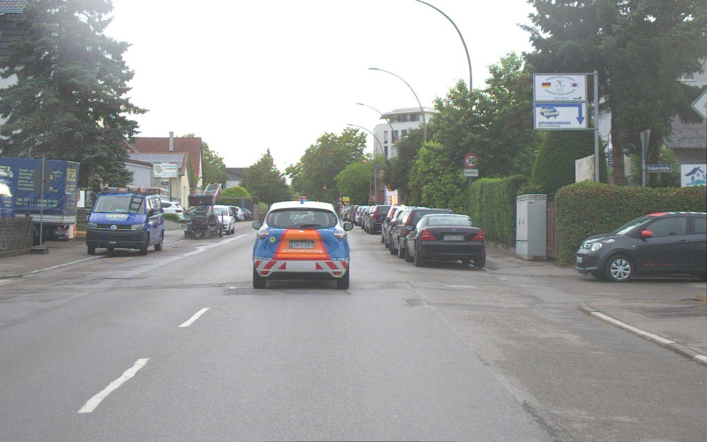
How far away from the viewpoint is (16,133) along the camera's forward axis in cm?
5109

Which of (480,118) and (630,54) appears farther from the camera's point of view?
(480,118)

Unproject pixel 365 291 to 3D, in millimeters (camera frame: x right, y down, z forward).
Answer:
(242, 1306, 22141)

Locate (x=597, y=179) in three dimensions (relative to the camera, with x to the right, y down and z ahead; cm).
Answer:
(617, -91, 3163)

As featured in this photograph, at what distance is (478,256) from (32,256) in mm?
13154

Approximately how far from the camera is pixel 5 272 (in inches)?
1133

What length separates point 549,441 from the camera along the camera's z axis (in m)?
8.15

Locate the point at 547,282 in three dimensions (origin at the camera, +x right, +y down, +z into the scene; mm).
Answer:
(4079, 1356, 26173)

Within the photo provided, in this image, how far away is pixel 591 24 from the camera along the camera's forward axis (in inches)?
1495

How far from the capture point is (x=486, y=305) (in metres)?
19.6

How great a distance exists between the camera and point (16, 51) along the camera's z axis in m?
61.0

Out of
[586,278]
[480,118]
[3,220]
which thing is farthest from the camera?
[480,118]

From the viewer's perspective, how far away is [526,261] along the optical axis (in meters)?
32.5

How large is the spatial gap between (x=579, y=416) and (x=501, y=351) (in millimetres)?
4071

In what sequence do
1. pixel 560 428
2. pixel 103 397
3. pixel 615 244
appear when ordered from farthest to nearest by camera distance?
pixel 615 244, pixel 103 397, pixel 560 428

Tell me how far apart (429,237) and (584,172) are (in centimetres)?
633

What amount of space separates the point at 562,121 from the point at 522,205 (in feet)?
27.6

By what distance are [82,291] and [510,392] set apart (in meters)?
13.8

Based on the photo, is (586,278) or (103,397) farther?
(586,278)

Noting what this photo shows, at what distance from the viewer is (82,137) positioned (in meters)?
51.5

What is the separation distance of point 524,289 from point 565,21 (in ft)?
52.2

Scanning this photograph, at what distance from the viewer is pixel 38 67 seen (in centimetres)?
6093

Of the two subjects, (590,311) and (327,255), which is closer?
(590,311)
